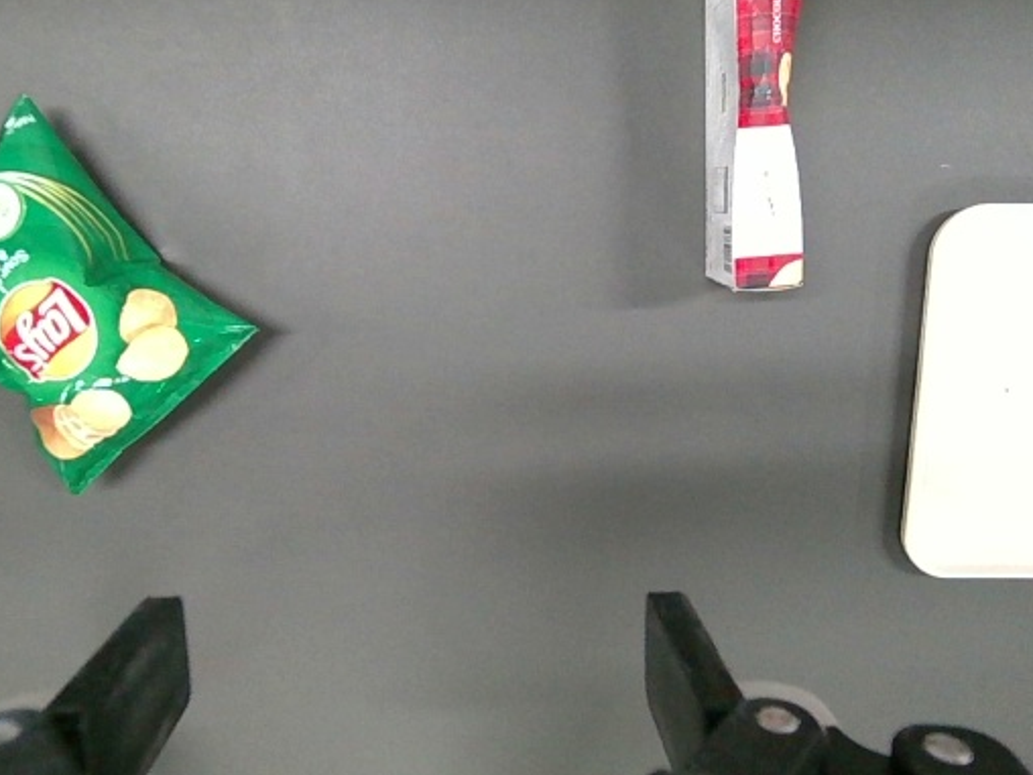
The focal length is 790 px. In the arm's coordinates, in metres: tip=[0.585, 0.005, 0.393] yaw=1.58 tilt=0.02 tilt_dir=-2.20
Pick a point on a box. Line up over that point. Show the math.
Box: at (757, 70)
Going straight down, the gripper lands at: (457, 332)
Offset right in the image ≈ 0.168 m
Offset up in the image ≈ 0.158 m
Image right, in the arm's axes = (cos(yaw), sin(yaw)) = (cos(1.58), sin(1.58)) = (-0.009, 1.000)
Image up, in the arm's axes = (-sin(yaw), cos(yaw)) = (-1.000, -0.009)
Move = offset right × image right + offset up × image up = 0.168 × (-0.009, 1.000) + 0.158 × (-1.000, -0.009) = (-0.160, 0.167) m
Target = tip + move = (0.585, 0.005) + (-0.160, 0.167) = (0.425, 0.172) m
Distance to move = √((-0.160)² + 0.167²) = 0.231 m
Lined up to begin with (within 0.02 m)? 0.231 ≥ 0.02, so no
